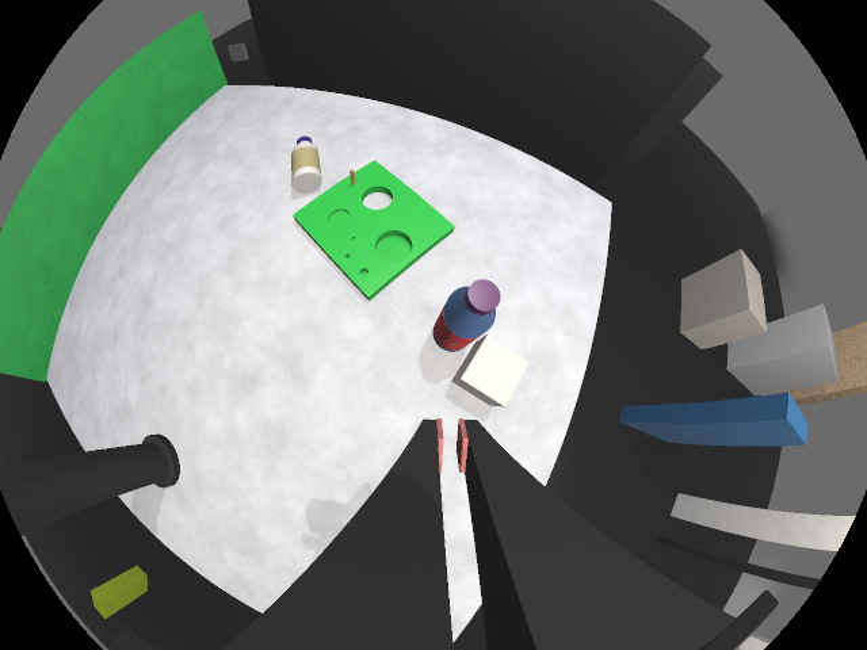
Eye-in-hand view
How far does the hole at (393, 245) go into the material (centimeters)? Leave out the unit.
1.6
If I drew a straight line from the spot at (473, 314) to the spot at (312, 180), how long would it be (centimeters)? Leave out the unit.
35.6
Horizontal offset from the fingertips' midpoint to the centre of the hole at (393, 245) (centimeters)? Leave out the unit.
22.8
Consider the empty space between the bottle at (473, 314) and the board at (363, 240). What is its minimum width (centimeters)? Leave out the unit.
8.5
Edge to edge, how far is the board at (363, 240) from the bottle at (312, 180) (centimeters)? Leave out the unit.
2.0
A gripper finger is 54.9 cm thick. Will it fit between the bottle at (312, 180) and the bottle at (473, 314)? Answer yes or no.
no
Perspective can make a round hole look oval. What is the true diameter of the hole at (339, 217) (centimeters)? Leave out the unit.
3.4
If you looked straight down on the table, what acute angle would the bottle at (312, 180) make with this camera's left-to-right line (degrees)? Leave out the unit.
73
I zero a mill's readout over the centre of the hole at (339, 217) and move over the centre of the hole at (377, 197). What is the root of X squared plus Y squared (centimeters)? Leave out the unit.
6.9
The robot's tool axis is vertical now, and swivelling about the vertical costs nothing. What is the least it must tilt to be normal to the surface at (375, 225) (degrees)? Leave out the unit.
0
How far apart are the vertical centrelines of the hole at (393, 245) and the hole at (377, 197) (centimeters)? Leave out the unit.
9.5
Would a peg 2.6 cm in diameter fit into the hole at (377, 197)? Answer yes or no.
yes
